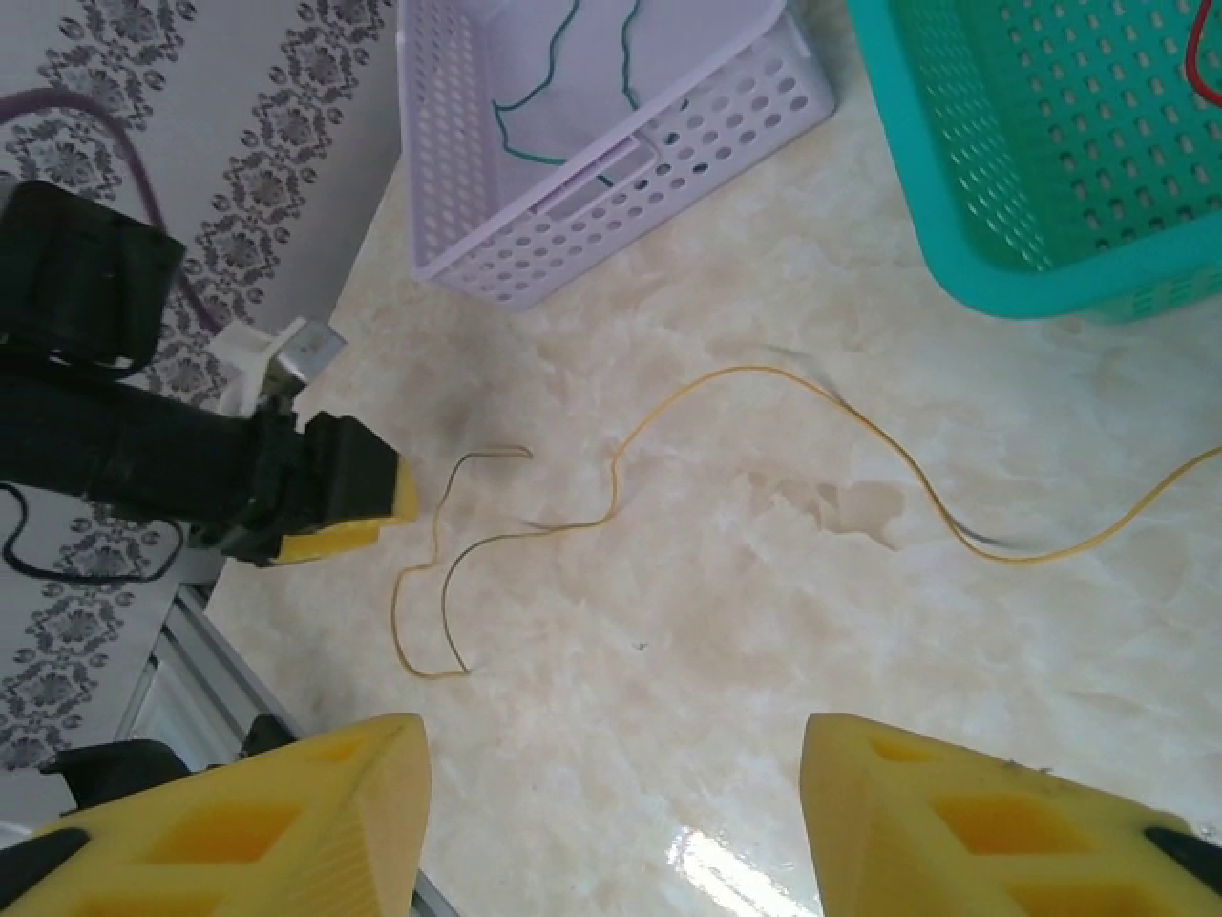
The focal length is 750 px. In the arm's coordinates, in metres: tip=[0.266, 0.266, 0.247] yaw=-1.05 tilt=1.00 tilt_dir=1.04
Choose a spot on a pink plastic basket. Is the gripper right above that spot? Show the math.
Pink plastic basket: at (728, 77)
Spot straight below the gripper: (1014, 753)
Error right in the picture ~ -0.053 m
Error up in the picture ~ 0.296 m
Picture right, in the arm's axes = (cos(yaw), sin(yaw)) = (cos(-1.05), sin(-1.05)) = (0.498, -0.867)
Picture up, in the arm's axes = (-sin(yaw), cos(yaw)) = (0.867, 0.498)
Move = error right * picture right + error up * picture up = -0.053 * (0.498, -0.867) + 0.296 * (0.867, 0.498) = (0.230, 0.193) m
Goal = tip + move = (0.266, 0.266) + (0.230, 0.193) = (0.496, 0.459) m
Distance to move = sqrt(0.230**2 + 0.193**2) = 0.300 m
Lined up (within 0.02 m)? 0.300 >= 0.02, so no
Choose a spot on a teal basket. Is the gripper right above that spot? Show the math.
Teal basket: at (1054, 142)
Spot straight below the gripper: (1014, 753)
Error right in the picture ~ 0.062 m
Error up in the picture ~ 0.240 m
Picture right, in the arm's axes = (cos(yaw), sin(yaw)) = (cos(-1.05), sin(-1.05)) = (0.498, -0.867)
Picture up, in the arm's axes = (-sin(yaw), cos(yaw)) = (0.867, 0.498)
Move = error right * picture right + error up * picture up = 0.062 * (0.498, -0.867) + 0.240 * (0.867, 0.498) = (0.239, 0.066) m
Goal = tip + move = (0.266, 0.266) + (0.239, 0.066) = (0.505, 0.332) m
Distance to move = sqrt(0.239**2 + 0.066**2) = 0.248 m
Lined up (within 0.02 m)? 0.248 >= 0.02, so no
